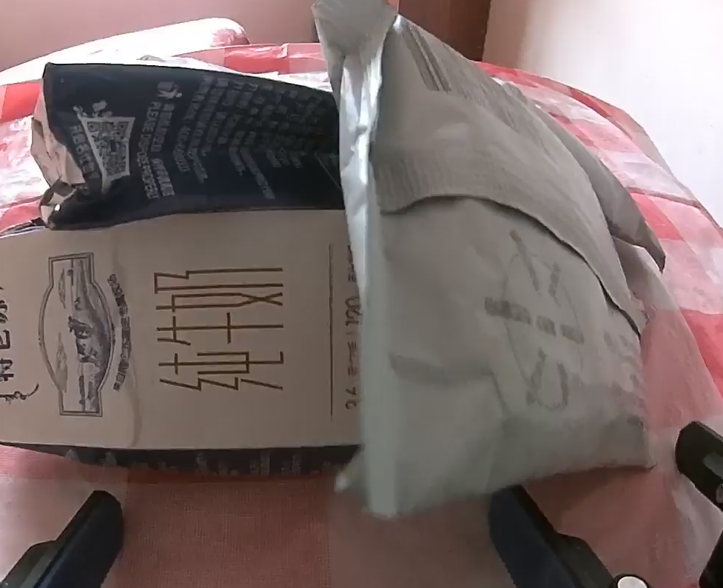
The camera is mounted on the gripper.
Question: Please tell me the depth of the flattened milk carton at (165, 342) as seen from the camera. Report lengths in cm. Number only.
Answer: 9.2

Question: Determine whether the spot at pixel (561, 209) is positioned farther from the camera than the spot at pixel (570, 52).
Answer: No

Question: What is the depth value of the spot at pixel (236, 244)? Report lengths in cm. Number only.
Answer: 9.6

